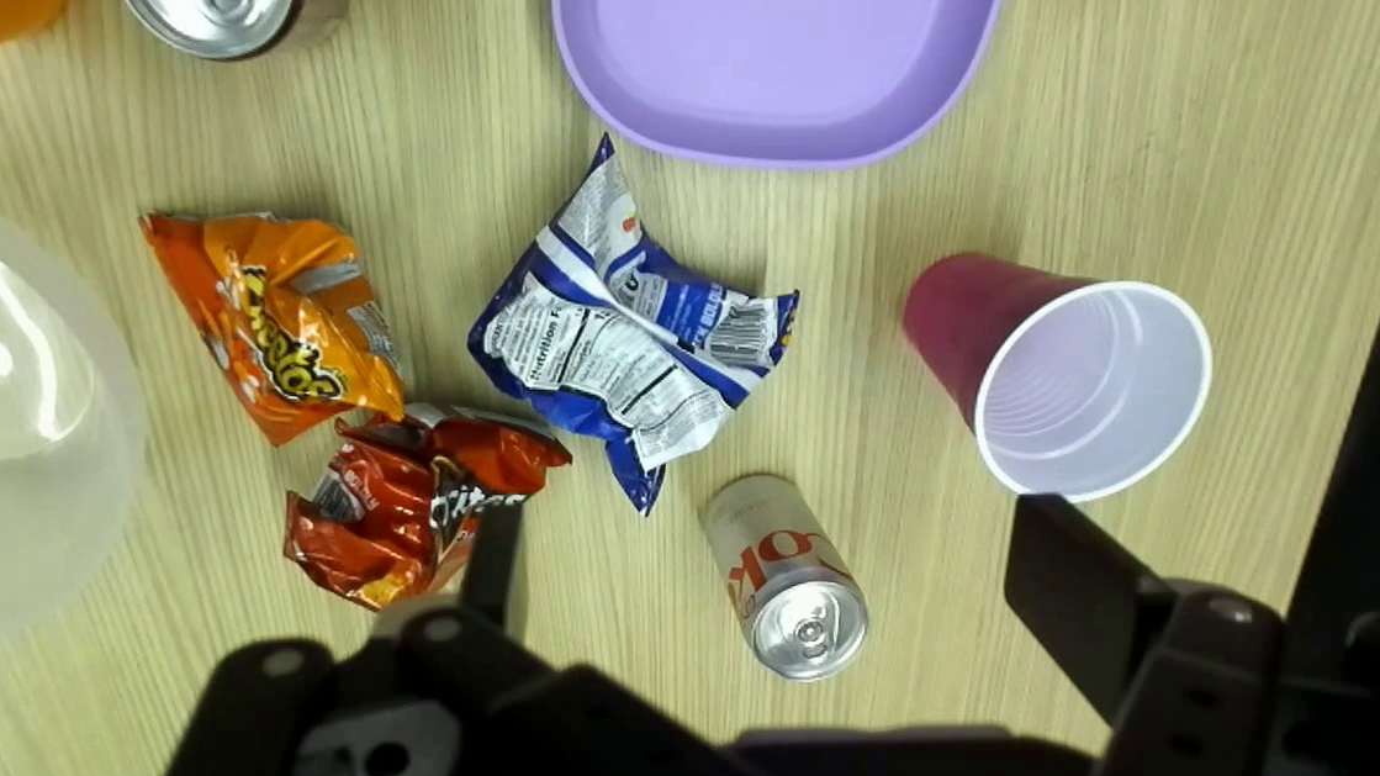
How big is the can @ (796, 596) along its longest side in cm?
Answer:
approximately 10.9 centimetres
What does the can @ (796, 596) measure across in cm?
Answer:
approximately 5.4 centimetres
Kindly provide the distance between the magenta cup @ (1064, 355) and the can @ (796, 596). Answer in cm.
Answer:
approximately 16.6 centimetres
